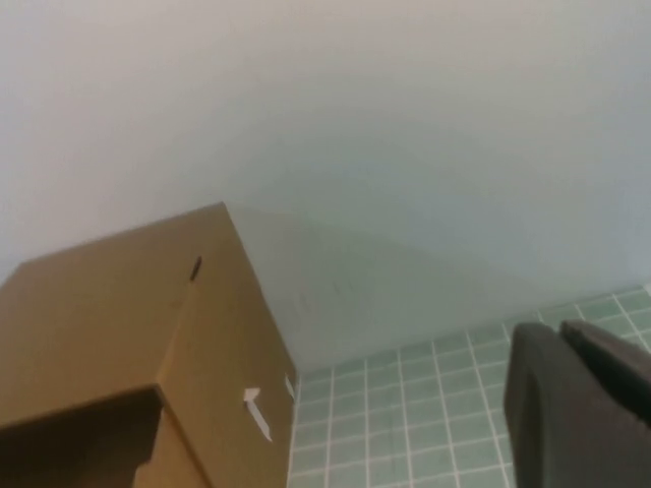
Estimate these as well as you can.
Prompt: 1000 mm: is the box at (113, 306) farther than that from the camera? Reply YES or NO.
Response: NO.

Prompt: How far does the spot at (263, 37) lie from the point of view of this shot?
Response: Approximately 655 mm.

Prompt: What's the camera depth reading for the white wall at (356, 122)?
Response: Approximately 703 mm.

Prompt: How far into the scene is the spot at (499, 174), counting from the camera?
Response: Approximately 736 mm.

